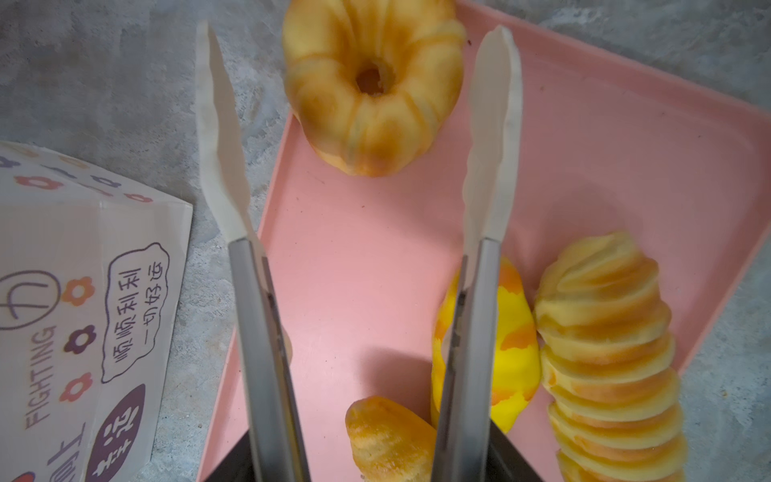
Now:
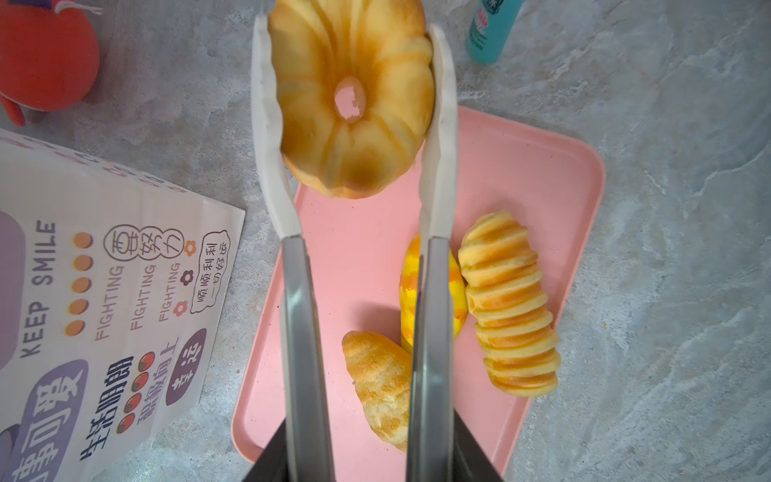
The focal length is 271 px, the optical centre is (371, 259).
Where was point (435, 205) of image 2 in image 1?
moved
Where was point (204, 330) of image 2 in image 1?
[139, 388]
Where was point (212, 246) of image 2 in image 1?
[131, 274]
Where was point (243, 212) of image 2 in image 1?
[190, 207]
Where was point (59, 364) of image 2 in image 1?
out of view
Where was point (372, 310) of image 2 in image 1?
[389, 360]
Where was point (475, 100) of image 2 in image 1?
[581, 26]
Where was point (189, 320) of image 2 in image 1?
[103, 393]
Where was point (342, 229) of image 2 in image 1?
[346, 240]
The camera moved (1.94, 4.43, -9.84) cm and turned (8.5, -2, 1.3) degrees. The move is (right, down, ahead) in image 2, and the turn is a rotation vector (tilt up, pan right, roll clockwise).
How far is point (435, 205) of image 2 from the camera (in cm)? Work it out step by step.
Same point in image 1: it moved, so can't triangulate
Depth ≈ 8.1 cm
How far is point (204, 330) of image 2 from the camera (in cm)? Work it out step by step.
Same point in image 1: (139, 388)
Lens distortion: small, but non-square pixels can throw off triangulation
Depth ≈ 27.3 cm
